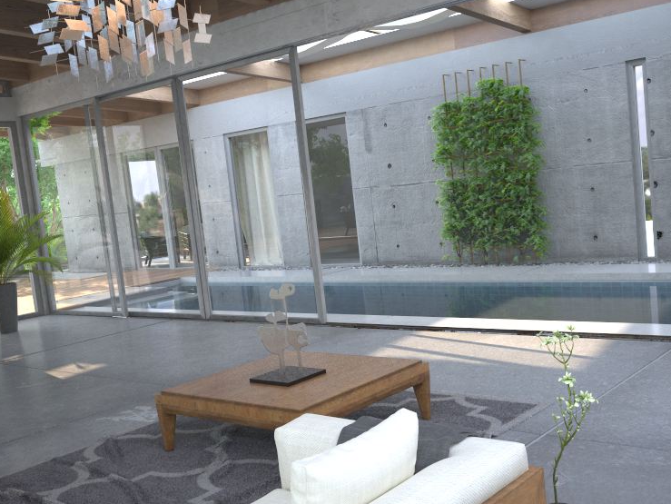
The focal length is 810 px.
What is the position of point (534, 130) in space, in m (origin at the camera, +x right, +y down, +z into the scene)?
(2.59, -1.59, 10.47)

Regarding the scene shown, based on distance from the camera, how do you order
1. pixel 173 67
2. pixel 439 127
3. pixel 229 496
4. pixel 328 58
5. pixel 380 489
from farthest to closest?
pixel 328 58 → pixel 439 127 → pixel 173 67 → pixel 229 496 → pixel 380 489

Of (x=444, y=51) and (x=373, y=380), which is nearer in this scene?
(x=373, y=380)

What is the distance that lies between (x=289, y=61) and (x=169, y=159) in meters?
2.18

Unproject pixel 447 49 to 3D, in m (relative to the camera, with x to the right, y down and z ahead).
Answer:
(1.60, -2.90, 11.59)

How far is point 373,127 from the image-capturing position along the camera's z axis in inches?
493

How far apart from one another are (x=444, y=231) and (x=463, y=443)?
924 cm

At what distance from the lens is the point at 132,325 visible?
30.9 feet

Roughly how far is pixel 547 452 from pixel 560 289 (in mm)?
5456

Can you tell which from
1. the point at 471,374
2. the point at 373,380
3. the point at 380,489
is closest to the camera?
the point at 380,489

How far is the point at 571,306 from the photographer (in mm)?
7864

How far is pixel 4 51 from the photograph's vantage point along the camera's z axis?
933 cm

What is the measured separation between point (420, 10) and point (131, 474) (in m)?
4.46

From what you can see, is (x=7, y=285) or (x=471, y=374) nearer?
(x=471, y=374)

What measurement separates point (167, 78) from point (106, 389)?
13.5 feet

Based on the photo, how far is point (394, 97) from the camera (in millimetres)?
12186

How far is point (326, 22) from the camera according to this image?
735 cm

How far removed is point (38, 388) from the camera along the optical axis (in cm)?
653

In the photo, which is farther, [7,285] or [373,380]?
[7,285]

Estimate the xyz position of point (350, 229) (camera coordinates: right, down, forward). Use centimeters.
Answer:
(24, -37, 1320)

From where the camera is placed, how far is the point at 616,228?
1018 cm

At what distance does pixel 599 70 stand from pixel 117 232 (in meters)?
6.38

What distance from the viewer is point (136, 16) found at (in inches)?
139
